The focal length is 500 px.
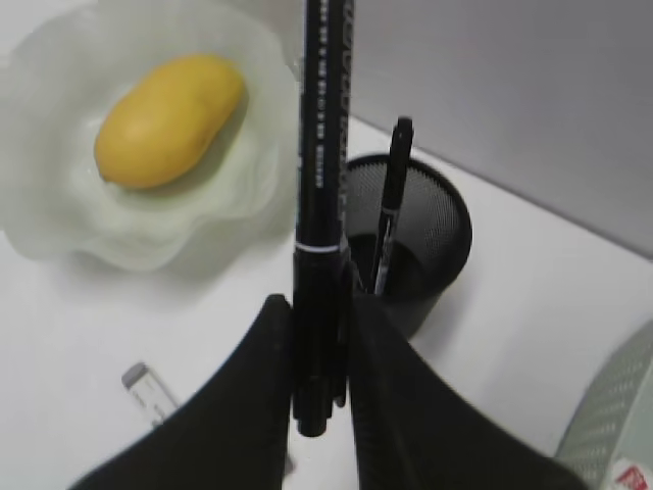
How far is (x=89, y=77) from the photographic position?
380 millimetres

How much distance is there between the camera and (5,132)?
34.1 centimetres

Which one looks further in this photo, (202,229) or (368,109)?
(368,109)

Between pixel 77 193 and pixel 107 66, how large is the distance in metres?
0.102

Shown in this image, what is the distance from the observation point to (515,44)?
0.284 m

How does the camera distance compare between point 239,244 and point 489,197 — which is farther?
point 489,197

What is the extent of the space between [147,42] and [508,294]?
32.5cm

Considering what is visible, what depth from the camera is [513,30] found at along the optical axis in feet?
0.913

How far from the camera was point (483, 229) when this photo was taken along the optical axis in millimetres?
356

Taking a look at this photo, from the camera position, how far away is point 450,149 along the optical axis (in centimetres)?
37.9

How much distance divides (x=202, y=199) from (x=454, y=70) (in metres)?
0.194

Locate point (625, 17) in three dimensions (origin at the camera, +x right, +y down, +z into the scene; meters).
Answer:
(0.144, -0.101, 0.244)

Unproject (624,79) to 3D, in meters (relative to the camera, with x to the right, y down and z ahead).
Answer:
(0.157, -0.078, 0.268)

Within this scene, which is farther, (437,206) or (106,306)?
(106,306)

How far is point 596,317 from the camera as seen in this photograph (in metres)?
0.328

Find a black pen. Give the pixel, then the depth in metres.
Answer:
(324, 153), 0.093 metres

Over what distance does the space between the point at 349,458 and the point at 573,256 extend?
205 millimetres

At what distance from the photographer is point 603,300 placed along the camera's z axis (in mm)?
334
